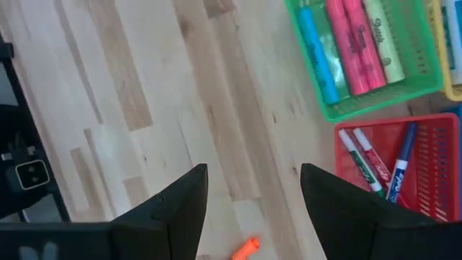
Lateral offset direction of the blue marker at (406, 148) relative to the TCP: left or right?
Right.
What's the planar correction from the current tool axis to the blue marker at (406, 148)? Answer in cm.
Right by 19.6 cm, down by 6.0 cm.
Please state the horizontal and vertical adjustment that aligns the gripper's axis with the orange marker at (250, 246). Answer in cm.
Right by 1.7 cm, down by 22.5 cm.
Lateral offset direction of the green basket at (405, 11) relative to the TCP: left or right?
Right.
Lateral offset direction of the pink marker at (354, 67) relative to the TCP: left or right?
Right.
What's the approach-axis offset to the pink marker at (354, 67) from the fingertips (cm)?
18.6 cm.
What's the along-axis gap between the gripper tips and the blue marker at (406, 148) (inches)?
6.1 in.
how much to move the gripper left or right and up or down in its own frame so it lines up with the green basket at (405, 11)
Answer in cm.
Right by 16.6 cm, up by 8.7 cm.
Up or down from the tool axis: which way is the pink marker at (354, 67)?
Up.
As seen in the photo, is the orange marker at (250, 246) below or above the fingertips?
Below.
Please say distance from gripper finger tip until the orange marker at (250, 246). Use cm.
28.1 cm.
